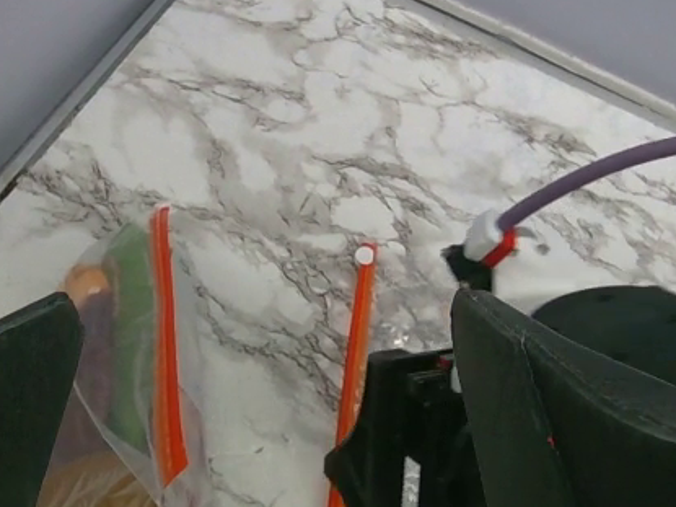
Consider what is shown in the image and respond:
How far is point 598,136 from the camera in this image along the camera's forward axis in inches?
25.05

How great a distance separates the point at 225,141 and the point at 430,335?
24.1cm

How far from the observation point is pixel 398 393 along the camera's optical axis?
0.299m

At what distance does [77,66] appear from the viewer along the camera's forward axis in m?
0.559

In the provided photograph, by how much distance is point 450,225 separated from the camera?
1.840ft

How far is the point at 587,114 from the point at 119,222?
0.461 m

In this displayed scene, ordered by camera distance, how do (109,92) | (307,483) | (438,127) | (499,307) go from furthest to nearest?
(438,127) → (109,92) → (307,483) → (499,307)

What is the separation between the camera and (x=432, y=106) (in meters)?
0.614

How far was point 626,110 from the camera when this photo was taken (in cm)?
66.1

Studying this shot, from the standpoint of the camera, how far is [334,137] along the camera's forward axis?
1.893 ft

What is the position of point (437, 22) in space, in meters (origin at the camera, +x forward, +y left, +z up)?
(0.664, -0.103, 0.242)

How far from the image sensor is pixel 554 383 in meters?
0.098

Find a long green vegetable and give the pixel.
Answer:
(131, 317)

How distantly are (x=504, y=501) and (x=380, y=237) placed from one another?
42.7 cm

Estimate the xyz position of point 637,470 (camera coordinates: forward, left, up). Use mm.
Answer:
(75, -34, -24)

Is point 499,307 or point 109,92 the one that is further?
point 109,92

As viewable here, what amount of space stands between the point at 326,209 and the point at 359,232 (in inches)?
1.34

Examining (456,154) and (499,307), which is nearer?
(499,307)
